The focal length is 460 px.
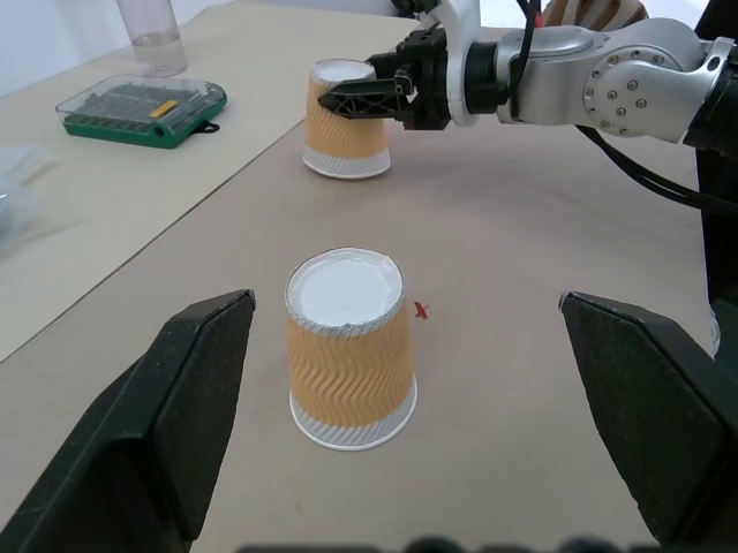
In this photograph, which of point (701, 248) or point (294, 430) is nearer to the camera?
point (294, 430)

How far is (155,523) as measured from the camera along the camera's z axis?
0.064 metres

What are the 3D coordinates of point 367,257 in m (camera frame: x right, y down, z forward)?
(-0.001, -0.009, 0.205)

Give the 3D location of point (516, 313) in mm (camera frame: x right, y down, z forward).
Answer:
(92, 23, 283)

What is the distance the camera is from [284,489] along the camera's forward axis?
0.694 feet

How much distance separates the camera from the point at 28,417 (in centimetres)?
24.3

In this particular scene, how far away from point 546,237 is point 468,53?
14.0cm

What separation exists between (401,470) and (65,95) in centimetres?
61.8

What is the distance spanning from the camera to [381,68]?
35.0cm

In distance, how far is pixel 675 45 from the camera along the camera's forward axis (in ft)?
0.844

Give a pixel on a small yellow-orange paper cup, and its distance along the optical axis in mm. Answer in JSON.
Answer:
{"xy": [348, 351], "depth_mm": 186}

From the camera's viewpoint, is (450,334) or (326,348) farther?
(450,334)

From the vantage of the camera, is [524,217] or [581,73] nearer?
[581,73]

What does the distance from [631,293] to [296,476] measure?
0.767 feet

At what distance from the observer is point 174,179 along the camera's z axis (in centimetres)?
41.3

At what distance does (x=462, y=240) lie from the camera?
33.5cm

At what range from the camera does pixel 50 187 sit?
1.330 feet

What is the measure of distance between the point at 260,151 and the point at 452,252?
0.230 metres
